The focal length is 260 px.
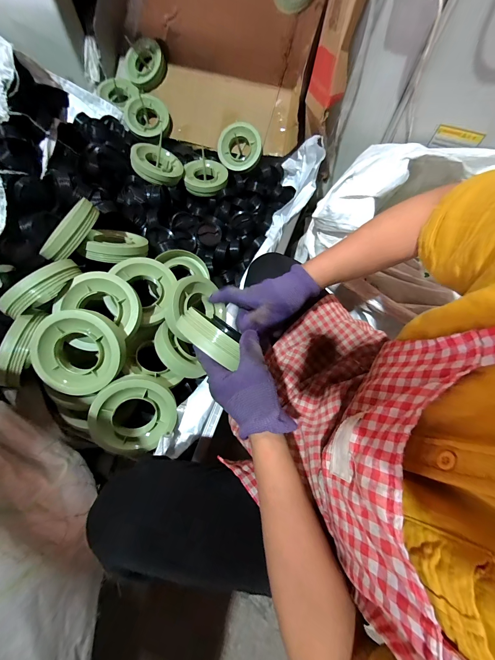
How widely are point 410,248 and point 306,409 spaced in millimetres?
258

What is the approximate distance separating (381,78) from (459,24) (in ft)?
0.54

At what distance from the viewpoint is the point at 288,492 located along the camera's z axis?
0.25 metres

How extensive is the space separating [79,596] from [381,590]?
0.36 m

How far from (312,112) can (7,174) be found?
71.1 centimetres

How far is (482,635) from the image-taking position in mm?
123

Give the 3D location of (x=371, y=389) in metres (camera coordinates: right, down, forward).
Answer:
(0.129, 0.062, 0.270)

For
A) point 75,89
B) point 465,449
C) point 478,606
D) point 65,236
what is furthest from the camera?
point 75,89

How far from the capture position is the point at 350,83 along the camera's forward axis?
60.7 cm

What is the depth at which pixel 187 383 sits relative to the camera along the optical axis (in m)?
0.52

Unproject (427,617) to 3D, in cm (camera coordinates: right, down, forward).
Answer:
(10.2, 16.3, 14.7)

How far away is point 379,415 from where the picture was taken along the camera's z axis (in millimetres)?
221

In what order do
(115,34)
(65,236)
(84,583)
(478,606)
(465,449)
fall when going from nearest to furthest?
(478,606), (465,449), (84,583), (65,236), (115,34)

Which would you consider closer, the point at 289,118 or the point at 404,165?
the point at 404,165

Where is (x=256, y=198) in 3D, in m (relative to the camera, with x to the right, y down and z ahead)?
(0.028, -0.393, 0.776)

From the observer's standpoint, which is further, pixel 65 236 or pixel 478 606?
pixel 65 236

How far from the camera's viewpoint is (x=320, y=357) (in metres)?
0.44

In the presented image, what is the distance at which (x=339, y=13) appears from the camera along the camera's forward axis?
512mm

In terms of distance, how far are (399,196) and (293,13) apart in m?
0.65

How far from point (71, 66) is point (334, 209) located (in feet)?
3.18

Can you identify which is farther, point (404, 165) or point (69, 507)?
point (404, 165)

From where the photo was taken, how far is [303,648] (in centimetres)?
19.4

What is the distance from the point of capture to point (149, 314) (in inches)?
19.46
